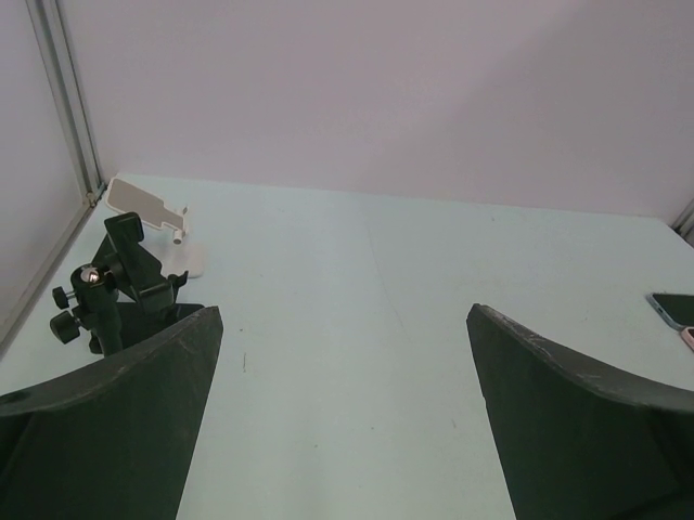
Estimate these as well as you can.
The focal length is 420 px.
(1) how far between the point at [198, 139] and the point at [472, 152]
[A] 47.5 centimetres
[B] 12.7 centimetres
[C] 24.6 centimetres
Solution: A
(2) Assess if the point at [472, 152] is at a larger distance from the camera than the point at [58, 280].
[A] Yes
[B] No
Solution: A
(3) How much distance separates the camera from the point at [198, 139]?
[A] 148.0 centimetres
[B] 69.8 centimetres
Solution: B
